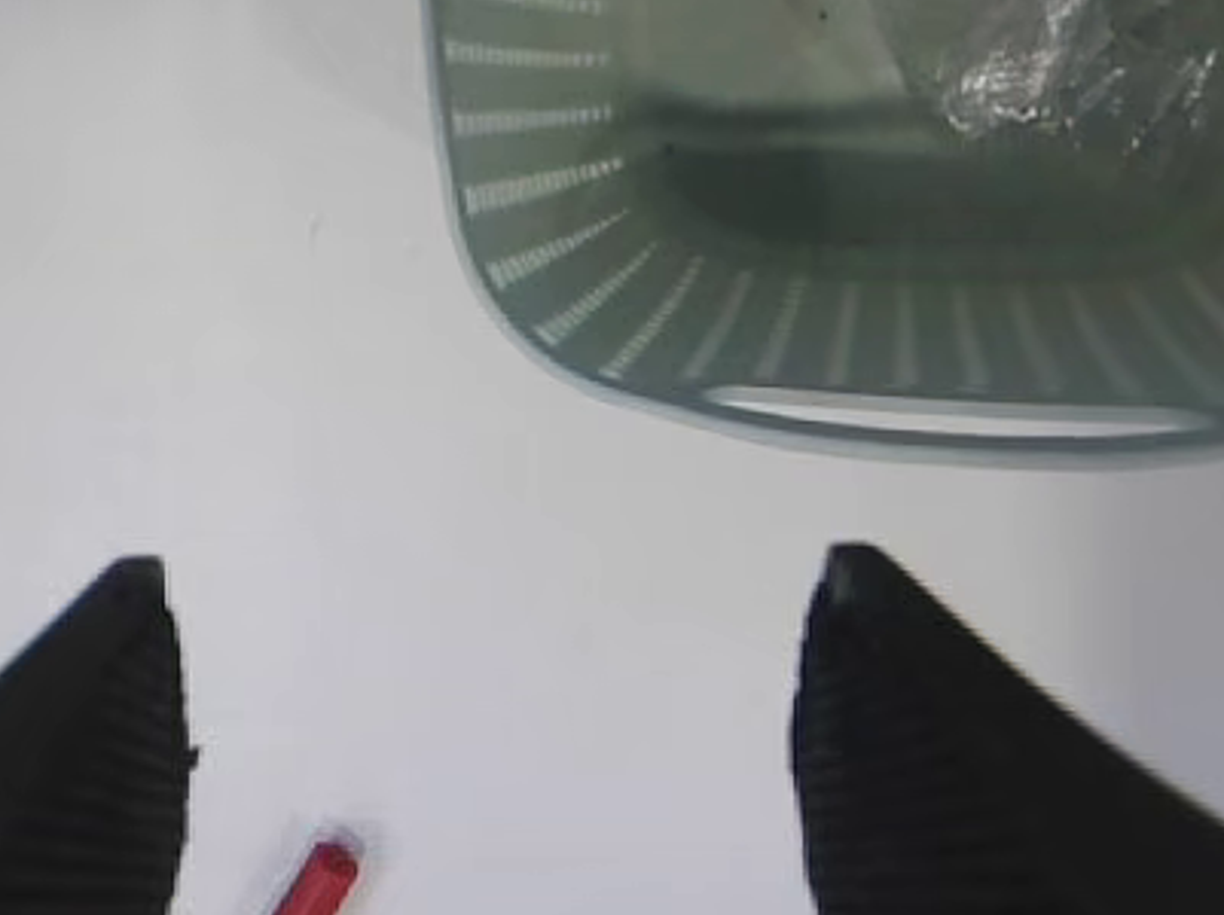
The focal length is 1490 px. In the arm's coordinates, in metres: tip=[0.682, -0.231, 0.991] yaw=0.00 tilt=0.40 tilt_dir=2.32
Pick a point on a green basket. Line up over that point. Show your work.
Green basket: at (816, 266)
Where the gripper would land: (678, 334)
Gap right in the picture ~ 0.019 m
Gap up in the picture ~ 0.003 m
Picture right, in the arm's axes = (cos(yaw), sin(yaw)) = (cos(0.00), sin(0.00)) = (1.000, 0.000)
Picture up, in the arm's axes = (-sin(yaw), cos(yaw)) = (0.000, 1.000)
Move = gap right * picture right + gap up * picture up = 0.019 * (1.000, 0.000) + 0.003 * (0.000, 1.000) = (0.019, 0.003) m
Goal = tip + move = (0.682, -0.231) + (0.019, 0.003) = (0.701, -0.228) m
Distance to move = sqrt(0.019**2 + 0.003**2) = 0.019 m
Already lined up (within 0.02 m)? 0.019 < 0.02, so yes
